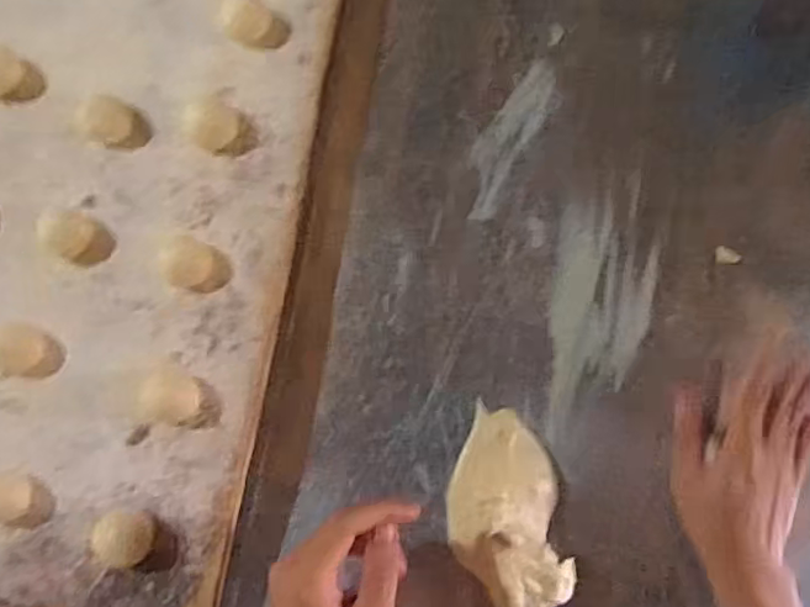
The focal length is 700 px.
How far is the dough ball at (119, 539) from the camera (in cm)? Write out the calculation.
Edge pixels: (88, 539), (156, 539)
Actual size ~ 4.4 cm
Size in pixels = 156 - 88 = 68 px
Depth = focal length * actual size / size in pixels = 700 * 4.4 / 68 = 45.3 cm
